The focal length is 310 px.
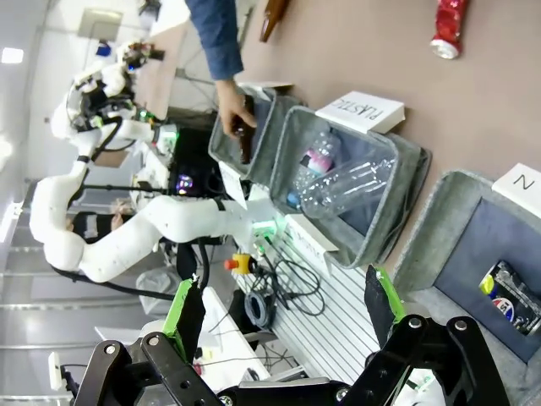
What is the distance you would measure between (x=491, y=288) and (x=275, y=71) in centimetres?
73.1

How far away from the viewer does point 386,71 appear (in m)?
0.495

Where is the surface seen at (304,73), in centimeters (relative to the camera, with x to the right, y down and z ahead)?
(9.8, -33.7, 69.4)

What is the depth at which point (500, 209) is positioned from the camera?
0.332 m

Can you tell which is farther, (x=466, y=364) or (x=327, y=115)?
(x=327, y=115)

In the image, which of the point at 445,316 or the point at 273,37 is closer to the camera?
the point at 445,316

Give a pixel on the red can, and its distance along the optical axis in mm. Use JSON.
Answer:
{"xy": [445, 25], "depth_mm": 337}

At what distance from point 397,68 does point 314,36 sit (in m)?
0.277

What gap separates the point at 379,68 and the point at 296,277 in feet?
2.211

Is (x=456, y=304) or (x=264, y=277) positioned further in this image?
(x=264, y=277)

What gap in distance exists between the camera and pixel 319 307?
36.80 inches

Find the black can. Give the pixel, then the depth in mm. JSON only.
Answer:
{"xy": [507, 296], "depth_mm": 300}

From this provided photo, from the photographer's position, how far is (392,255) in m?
0.505

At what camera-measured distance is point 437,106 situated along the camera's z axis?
0.412 m

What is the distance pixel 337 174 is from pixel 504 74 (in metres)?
0.346

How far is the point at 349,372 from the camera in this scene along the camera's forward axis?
0.838m

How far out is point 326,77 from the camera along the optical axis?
2.082 ft

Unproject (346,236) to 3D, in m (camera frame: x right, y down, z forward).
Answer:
(0.157, 0.047, 0.576)

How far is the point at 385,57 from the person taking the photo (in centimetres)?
49.1
